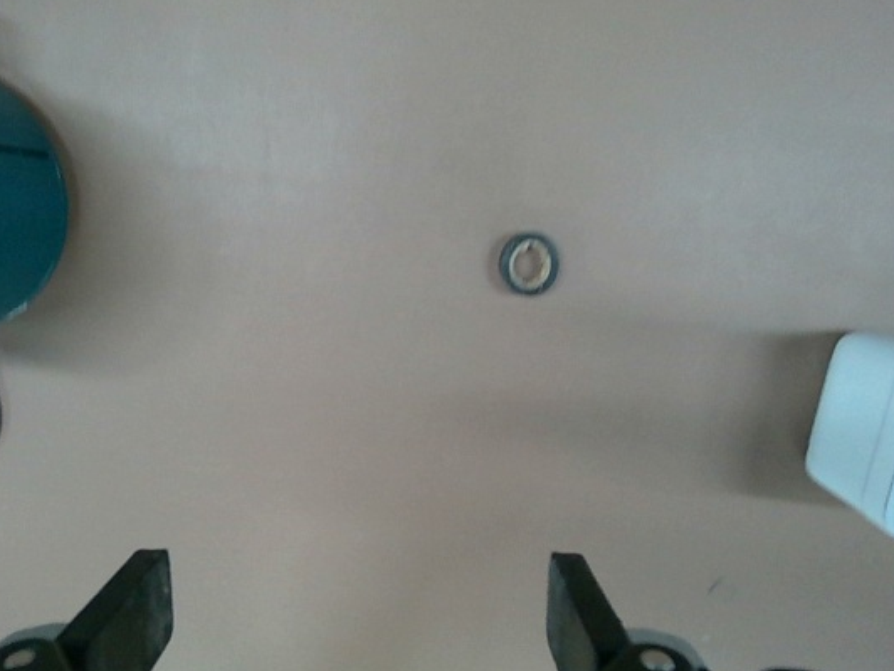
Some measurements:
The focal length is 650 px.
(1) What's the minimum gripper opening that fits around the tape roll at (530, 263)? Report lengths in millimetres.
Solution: ~53 mm
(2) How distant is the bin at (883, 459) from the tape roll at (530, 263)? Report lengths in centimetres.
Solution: ~31.5 cm
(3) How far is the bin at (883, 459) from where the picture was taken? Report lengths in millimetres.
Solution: ~499 mm
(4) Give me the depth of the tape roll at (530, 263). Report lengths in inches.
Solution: ~22.7 in
